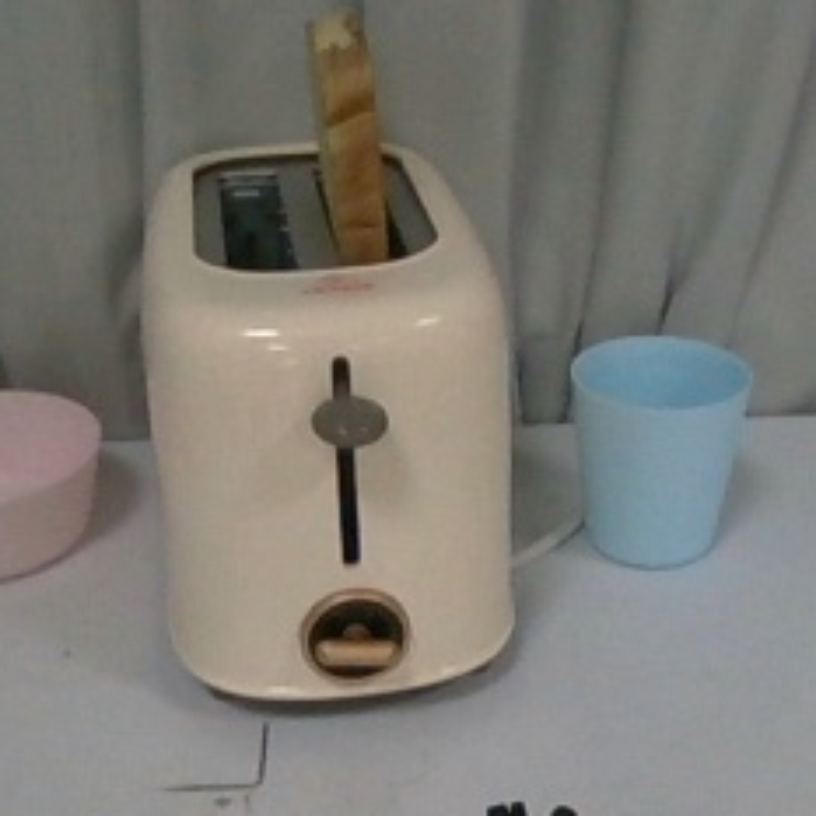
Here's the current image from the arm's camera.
Any idea how wide the cream toaster is? Use a full sentence. -> The estimated width of the cream toaster is 126 mm.
Give me the longest visible dimension of the cream toaster. Use a full sentence. -> Measured end to end, the cream toaster is approximately 203 mm.
